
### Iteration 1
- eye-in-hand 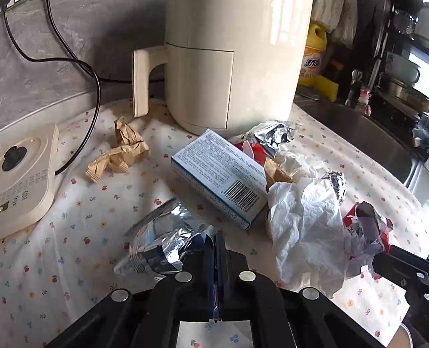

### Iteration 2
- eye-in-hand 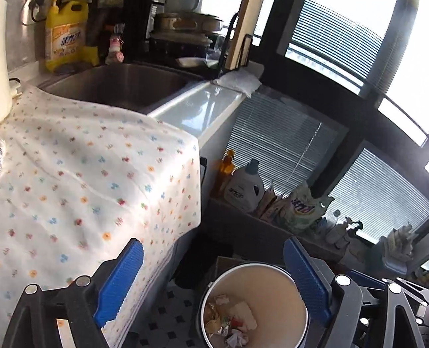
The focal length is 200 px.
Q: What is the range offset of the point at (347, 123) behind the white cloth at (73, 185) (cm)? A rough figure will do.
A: about 47 cm
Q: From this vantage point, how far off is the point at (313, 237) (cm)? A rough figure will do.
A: about 90 cm
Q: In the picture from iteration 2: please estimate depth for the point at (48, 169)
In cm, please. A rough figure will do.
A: about 18 cm
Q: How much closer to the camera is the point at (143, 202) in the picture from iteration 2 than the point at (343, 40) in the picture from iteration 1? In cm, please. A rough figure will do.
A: 28 cm
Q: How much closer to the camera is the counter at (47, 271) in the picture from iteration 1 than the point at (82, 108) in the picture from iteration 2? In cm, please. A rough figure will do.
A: 13 cm
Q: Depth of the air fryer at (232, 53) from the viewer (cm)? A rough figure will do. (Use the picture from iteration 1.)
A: about 21 cm
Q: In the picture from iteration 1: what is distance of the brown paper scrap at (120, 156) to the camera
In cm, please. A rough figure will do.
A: about 23 cm
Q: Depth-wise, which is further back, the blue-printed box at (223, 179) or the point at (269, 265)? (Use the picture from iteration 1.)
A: the blue-printed box at (223, 179)
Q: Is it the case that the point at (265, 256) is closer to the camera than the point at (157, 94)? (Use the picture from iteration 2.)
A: nope
